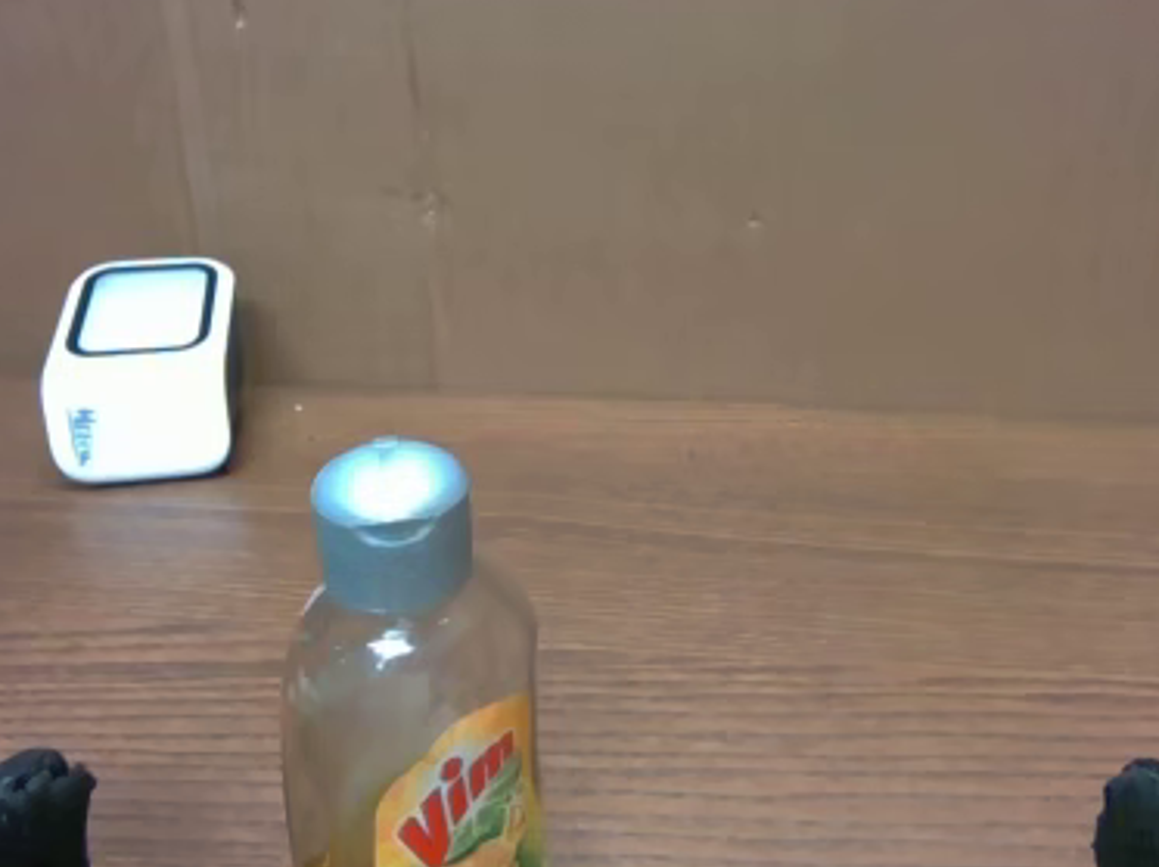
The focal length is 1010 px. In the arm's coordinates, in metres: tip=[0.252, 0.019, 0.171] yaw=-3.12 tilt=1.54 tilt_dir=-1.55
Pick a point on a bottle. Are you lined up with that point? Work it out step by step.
Bottle: at (411, 734)
Spot straight below the gripper: below the picture
Gap right in the picture ≈ -0.042 m
Gap up in the picture ≈ 0.088 m
Picture right, in the arm's axes = (cos(yaw), sin(yaw)) = (cos(-3.12), sin(-3.12)) = (-1.000, -0.022)
Picture up, in the arm's axes = (-sin(yaw), cos(yaw)) = (0.022, -1.000)
Move = gap right · picture right + gap up · picture up = -0.042 · (-1.000, -0.022) + 0.088 · (0.022, -1.000) = (0.044, -0.087) m
Goal = tip + move = (0.252, 0.019) + (0.044, -0.087) = (0.296, -0.068) m
Distance to move = √(0.044² + (-0.087)²) = 0.097 m
Lined up (within 0.02 m)? 0.097 ≥ 0.02, so no
